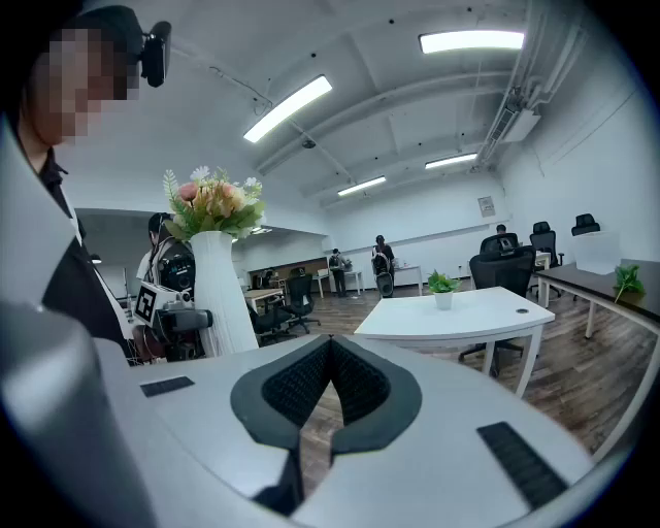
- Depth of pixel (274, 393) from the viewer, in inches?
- 2.2 inches.
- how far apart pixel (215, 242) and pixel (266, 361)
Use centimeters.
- 23.7 centimeters.
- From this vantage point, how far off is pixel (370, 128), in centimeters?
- 256.6 centimeters.
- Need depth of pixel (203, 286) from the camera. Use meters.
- 0.203 meters.
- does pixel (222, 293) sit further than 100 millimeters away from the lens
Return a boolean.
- True
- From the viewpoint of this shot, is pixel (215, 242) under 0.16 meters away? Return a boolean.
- False
